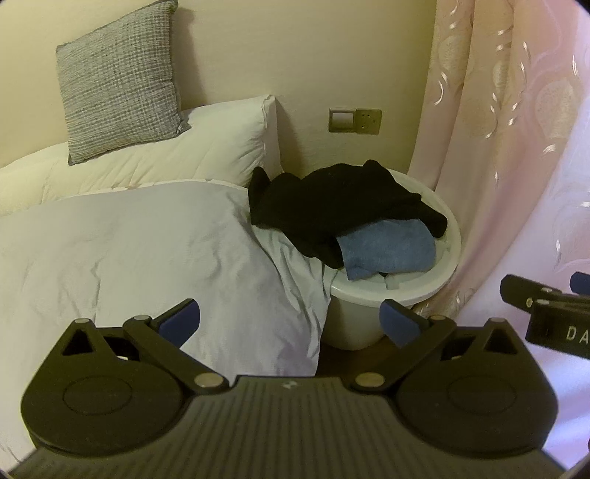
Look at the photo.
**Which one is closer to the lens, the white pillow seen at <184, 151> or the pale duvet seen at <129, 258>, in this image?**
the pale duvet

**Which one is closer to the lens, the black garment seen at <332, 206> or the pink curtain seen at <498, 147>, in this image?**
the pink curtain

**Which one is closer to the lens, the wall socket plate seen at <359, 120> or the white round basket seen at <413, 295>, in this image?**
the white round basket

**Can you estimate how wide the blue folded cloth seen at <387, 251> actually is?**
11.3 centimeters

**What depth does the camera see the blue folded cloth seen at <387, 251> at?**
53.8 centimeters

